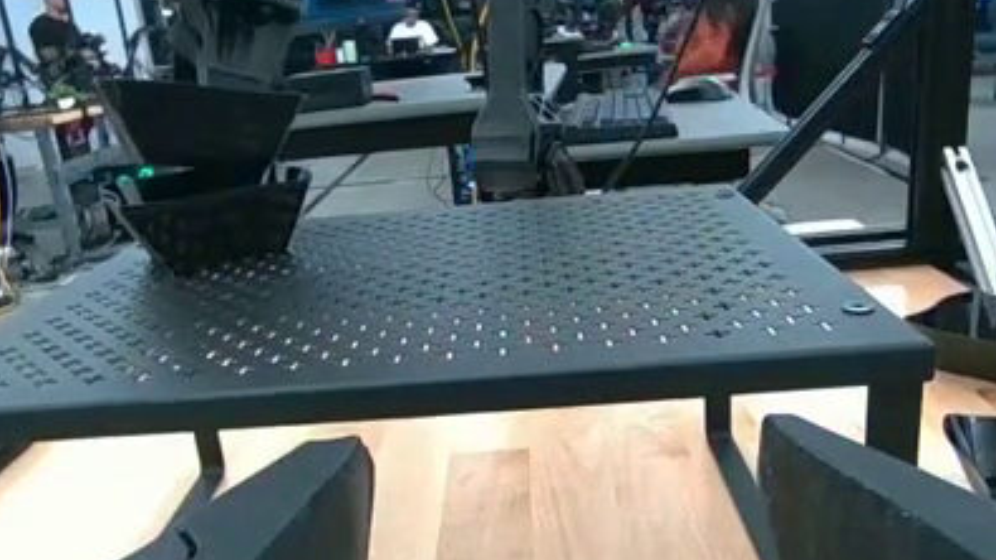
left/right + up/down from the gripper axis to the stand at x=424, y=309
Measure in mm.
Left by 32mm; down by 48mm.

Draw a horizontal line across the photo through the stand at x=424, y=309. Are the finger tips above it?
No.

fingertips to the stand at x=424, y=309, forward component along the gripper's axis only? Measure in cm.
18.3cm.

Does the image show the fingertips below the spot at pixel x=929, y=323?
Yes.

